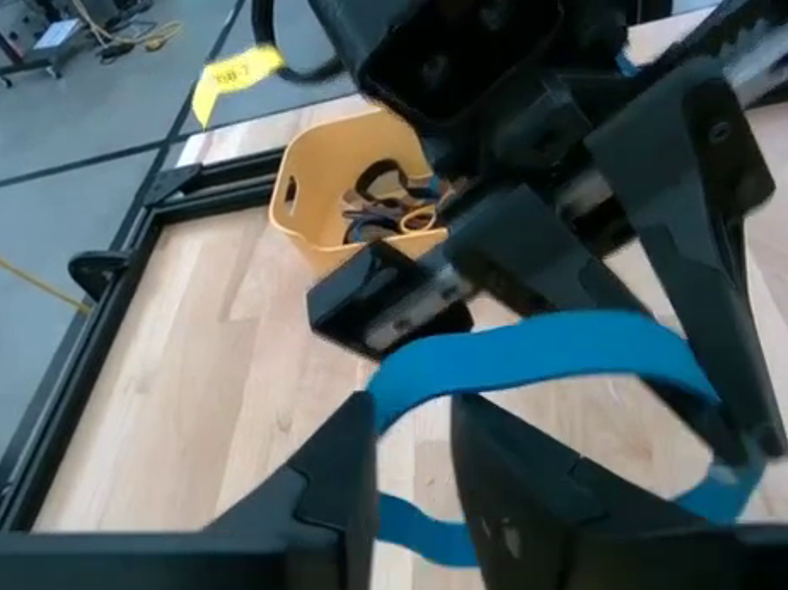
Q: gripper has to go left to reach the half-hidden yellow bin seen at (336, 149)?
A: Yep.
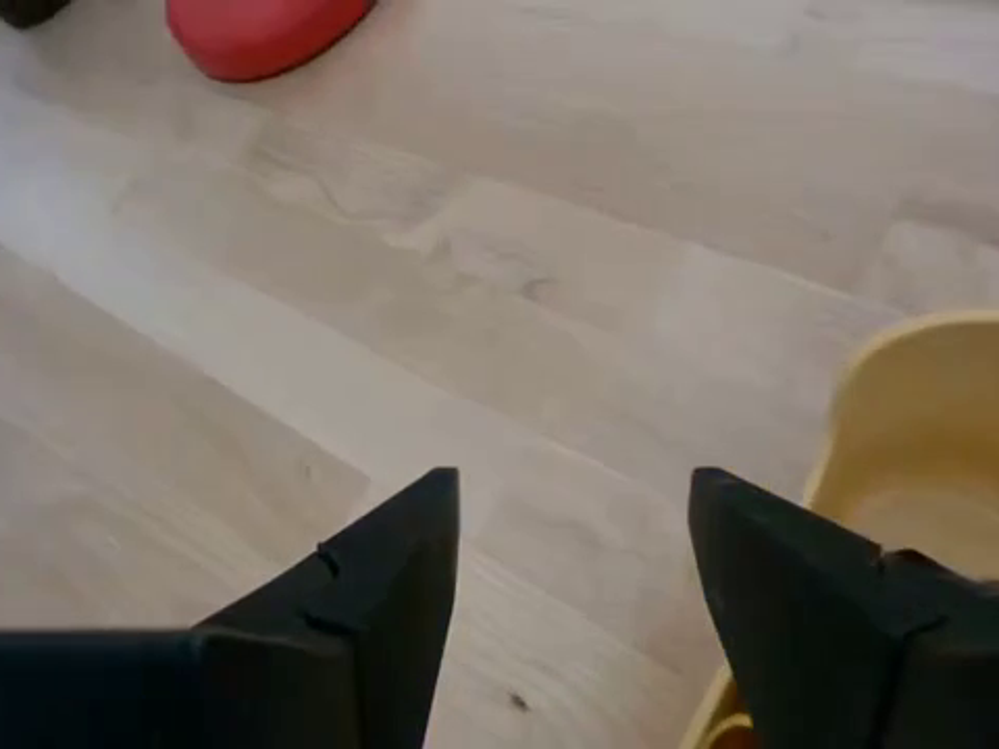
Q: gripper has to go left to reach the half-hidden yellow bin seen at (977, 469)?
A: Nope.
